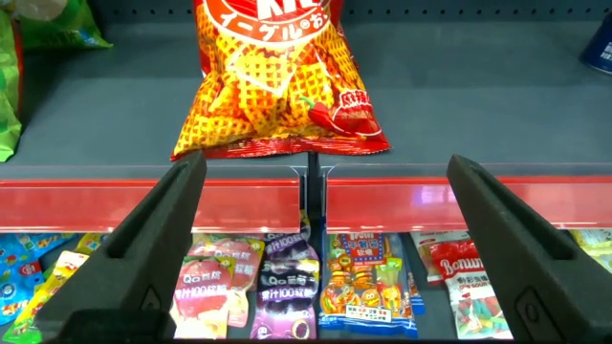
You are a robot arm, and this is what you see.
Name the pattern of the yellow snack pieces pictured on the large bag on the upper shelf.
A waffle-like grid
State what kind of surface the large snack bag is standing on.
A gray shelf
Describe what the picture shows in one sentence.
A gripper with two dark fingers faces store-style shelves, with a large red and yellow snack bag on the upper shelf and colorful snack packets below.
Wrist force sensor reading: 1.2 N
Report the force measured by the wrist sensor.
The wrist force sensor reads 1.2 N.
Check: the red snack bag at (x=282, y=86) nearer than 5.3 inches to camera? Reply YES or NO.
NO
